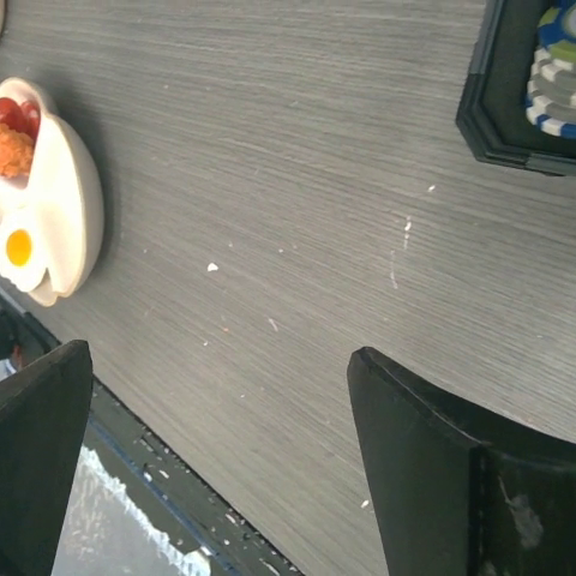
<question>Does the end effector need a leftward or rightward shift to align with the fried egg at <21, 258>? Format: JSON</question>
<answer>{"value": "left"}</answer>
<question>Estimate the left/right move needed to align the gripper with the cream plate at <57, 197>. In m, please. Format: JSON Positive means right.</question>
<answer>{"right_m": -0.153}</answer>
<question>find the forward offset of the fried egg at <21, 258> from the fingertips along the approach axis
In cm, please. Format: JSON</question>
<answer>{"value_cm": 29.3}</answer>
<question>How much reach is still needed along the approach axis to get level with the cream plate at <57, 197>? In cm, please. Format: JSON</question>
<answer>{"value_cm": 28.9}</answer>
